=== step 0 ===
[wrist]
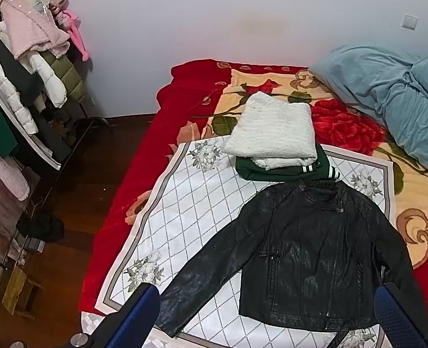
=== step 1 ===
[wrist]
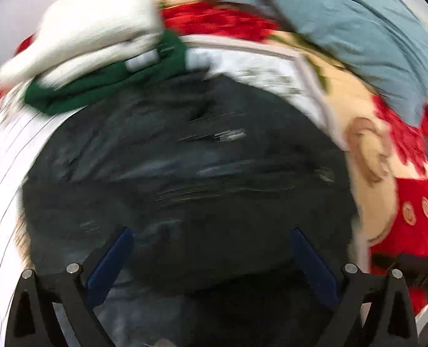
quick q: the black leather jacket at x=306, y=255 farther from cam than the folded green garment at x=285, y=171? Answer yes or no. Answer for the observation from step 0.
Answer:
no
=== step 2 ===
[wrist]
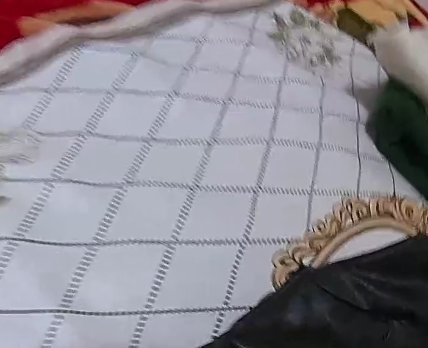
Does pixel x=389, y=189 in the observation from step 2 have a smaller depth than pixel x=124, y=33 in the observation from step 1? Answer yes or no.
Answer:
no
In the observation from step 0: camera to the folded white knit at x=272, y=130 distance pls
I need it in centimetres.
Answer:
102.8 cm
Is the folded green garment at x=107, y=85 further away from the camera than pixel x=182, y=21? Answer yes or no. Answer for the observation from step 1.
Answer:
no
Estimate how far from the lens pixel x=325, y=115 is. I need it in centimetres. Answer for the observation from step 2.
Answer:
45.6 cm
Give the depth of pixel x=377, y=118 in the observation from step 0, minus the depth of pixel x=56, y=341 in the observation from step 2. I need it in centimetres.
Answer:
94.1 cm
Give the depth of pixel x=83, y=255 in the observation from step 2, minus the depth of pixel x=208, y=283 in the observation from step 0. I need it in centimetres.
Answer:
-57.2 cm
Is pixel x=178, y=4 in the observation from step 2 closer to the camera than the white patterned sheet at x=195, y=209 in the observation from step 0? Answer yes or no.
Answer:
yes
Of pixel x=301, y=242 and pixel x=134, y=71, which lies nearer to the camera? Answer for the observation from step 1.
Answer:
pixel x=301, y=242
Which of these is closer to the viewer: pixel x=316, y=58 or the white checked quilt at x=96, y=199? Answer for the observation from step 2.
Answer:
the white checked quilt at x=96, y=199
